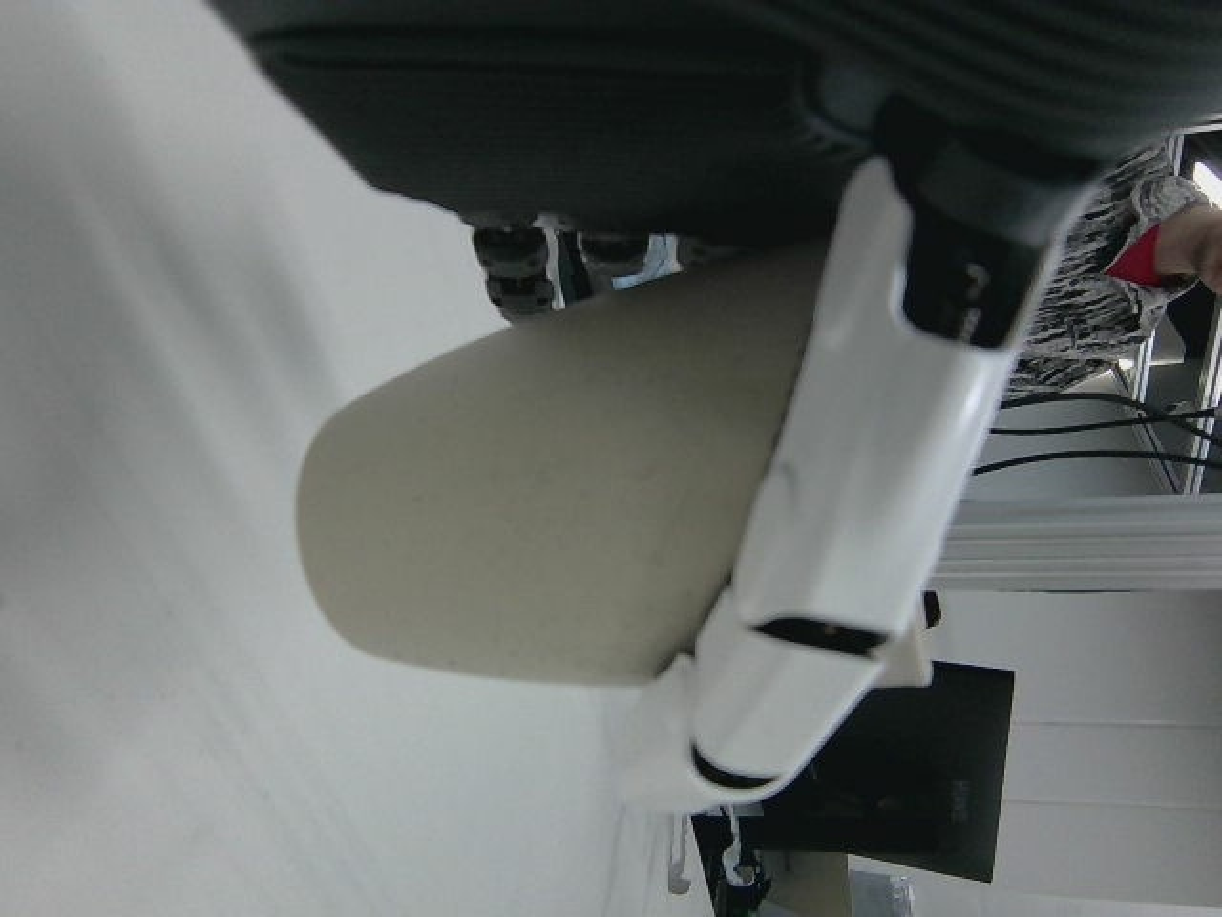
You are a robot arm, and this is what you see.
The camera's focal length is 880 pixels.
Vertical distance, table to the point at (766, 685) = 18.8 centimeters
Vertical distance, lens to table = 20.1 centimeters
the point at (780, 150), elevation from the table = 19.2 centimeters
